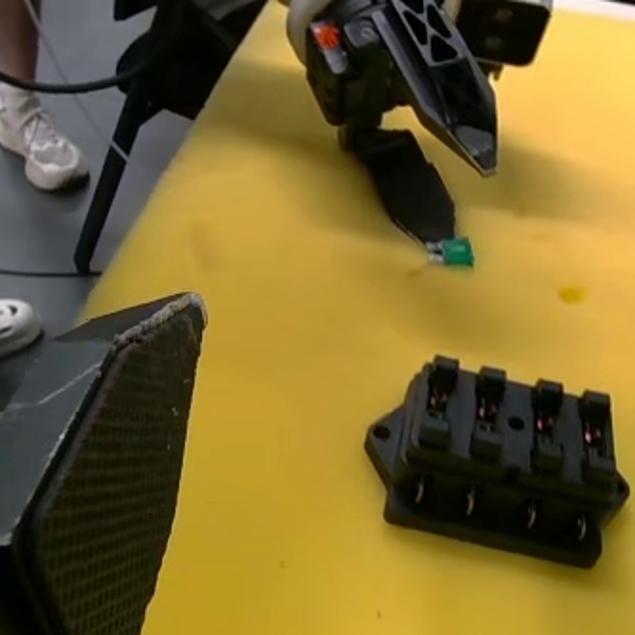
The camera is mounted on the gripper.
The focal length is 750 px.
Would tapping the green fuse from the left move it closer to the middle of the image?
no
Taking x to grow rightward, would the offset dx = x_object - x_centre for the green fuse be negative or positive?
positive
